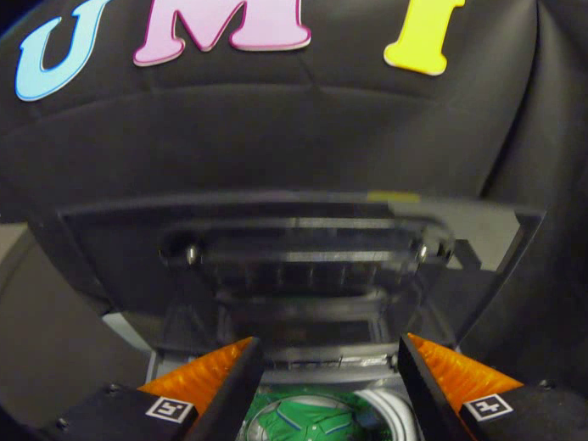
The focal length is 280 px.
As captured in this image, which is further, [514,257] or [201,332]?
[201,332]

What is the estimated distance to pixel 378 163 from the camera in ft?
2.11

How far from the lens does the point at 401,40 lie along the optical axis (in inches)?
16.80

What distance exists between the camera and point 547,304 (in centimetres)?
48.9

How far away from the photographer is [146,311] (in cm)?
23.1

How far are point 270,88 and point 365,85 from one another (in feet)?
0.64

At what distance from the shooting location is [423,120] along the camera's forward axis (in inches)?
22.27

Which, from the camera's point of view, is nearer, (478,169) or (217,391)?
(217,391)

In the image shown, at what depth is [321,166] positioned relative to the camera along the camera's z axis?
0.64 m

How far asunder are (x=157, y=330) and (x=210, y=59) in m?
0.53

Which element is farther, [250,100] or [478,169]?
[478,169]

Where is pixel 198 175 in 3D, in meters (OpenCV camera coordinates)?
(-0.229, -0.124, 0.627)

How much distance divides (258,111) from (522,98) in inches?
26.83

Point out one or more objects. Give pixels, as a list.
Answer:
- green cloth garment (314, 437)

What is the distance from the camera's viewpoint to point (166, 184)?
63.2cm

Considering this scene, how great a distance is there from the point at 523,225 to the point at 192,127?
0.60 m

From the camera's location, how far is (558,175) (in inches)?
17.43

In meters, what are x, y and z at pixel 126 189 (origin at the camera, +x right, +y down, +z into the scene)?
(-0.434, -0.096, 0.620)
